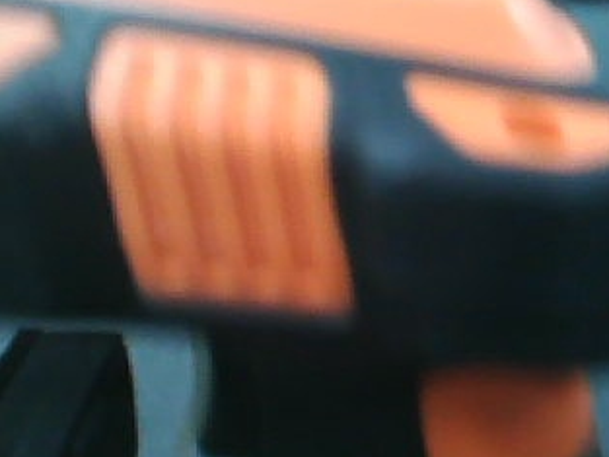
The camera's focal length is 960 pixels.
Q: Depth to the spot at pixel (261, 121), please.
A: 9.4 cm from the camera.
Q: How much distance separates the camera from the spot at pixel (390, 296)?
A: That's 9.8 cm.
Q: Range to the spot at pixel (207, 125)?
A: Roughly 9.4 cm.
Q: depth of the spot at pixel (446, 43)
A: Depth: 10.0 cm.
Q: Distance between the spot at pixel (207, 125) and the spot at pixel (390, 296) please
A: Around 2.5 cm.
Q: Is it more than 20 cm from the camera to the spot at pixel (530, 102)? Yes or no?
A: no
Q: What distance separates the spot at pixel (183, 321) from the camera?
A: 9.5 cm or so.
